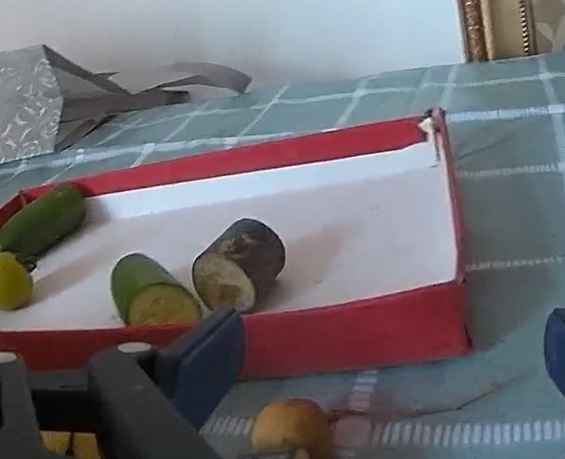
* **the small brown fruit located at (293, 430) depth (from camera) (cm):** 19.2
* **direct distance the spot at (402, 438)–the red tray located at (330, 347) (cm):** 4.5
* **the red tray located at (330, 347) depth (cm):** 23.1
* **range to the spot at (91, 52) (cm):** 92.5
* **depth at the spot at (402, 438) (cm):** 20.3
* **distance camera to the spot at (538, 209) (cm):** 31.4
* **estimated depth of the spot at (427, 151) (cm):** 37.8
